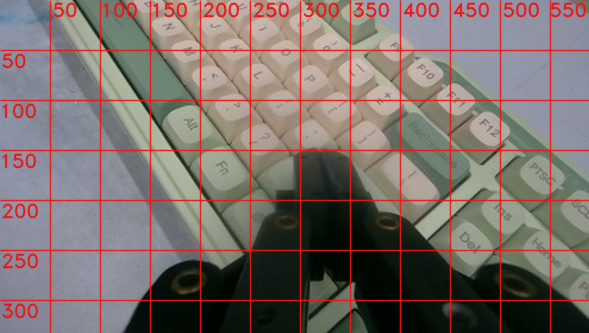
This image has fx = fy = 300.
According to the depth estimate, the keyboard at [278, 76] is 5.6 inches from the camera.
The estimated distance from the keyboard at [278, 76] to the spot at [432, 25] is 6.1 inches.
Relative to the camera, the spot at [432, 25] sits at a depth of 8.9 inches.
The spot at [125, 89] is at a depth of 5.2 inches.
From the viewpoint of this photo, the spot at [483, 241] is 4.3 inches away.
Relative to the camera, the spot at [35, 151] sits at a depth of 5.3 inches.
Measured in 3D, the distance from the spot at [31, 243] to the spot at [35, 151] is 1.7 inches.
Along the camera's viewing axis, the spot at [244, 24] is 6.0 inches out.
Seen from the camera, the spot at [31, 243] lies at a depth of 4.6 inches.
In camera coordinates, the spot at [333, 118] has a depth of 5.1 inches.
